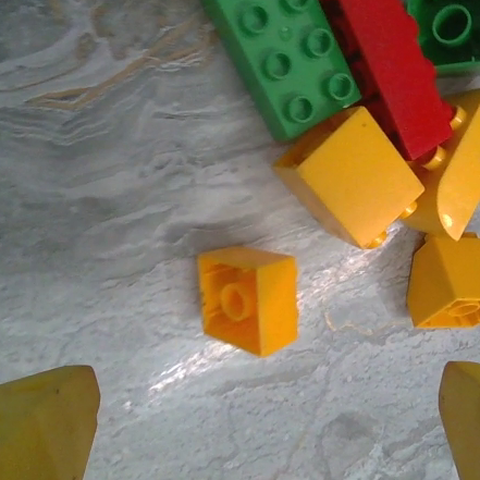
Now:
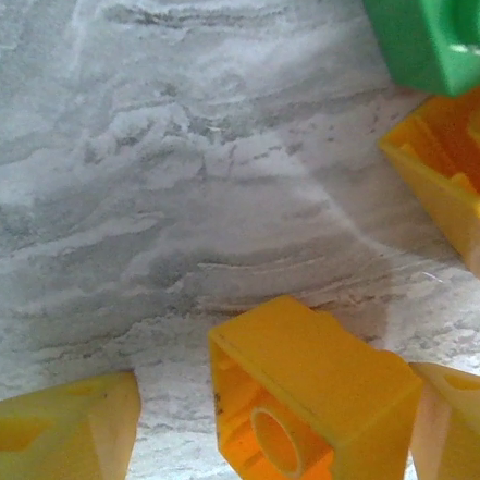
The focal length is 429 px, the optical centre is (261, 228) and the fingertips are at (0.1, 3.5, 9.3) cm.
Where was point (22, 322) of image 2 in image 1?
[99, 263]
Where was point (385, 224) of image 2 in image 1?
[280, 207]
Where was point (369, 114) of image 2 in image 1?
[265, 155]
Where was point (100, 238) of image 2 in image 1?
[143, 215]
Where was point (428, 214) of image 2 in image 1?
[300, 202]
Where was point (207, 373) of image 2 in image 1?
[194, 295]
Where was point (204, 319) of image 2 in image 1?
[192, 261]
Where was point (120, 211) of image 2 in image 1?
[153, 201]
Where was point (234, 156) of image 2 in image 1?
[207, 174]
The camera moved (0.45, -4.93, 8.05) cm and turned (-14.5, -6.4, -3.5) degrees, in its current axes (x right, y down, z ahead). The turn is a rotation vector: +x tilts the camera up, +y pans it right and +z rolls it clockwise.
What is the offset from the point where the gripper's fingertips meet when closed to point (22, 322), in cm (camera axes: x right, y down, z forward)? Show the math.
In image 1: (99, 263)
Lens distortion: small
Corrected for the turn = (99, 263) rotated by (14.5, 6.4, 3.5) degrees = (152, 146)
Shift in y = 146 - 322 = -176 px
Pixels from centre = 146 - 228 = -82 px
Depth = (focal length * move down - pixels from centre * move ahead) / shift = (429 * (-4.93) - (-82) * 8.05) / (-176) = (-2114.97 - (-660.1)) / (-176) = -1454.87 / (-176) = 8.3 cm
Right of the camera = (x - centre x) * depth / focal length = (22 - 261) * 8.3 / 429 = -4.6 cm
Down from the camera = (y - centre y) * depth / focal length = (322 - 228) * 8.3 / 429 = 1.8 cm
Offset = (right, down, depth) - fingertips = (-4.6, 1.8, 8.3) - (0.1, 3.5, 9.3) = (-4.7, -1.7, -1.0) cm
Between the fingers? no
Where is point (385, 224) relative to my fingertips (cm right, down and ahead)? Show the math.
In image 1: (280, 207)
Lens distortion: small
Corrected for the turn = (280, 207) rotated by (14.5, 6.4, 3.5) degrees = (335, 96)
Shift in y = 96 - 224 = -128 px
Pixels from centre = 96 - 228 = -132 px
Depth = (focal length * move down - pixels from centre * move ahead) / shift = (429 * (-4.93) - (-132) * 8.05) / (-128) = (-2114.97 - (-1062.6)) / (-128) = -1052.37 / (-128) = 8.2 cm
Right of the camera = (x - centre x) * depth / focal length = (385 - 261) * 8.2 / 429 = 2.4 cm
Down from the camera = (y - centre y) * depth / focal length = (224 - 228) * 8.2 / 429 = -0.1 cm
Offset = (right, down, depth) - fingertips = (2.4, -0.1, 8.2) - (0.1, 3.5, 9.3) = (2.3, -3.6, -1.1) cm
Between the fingers? no
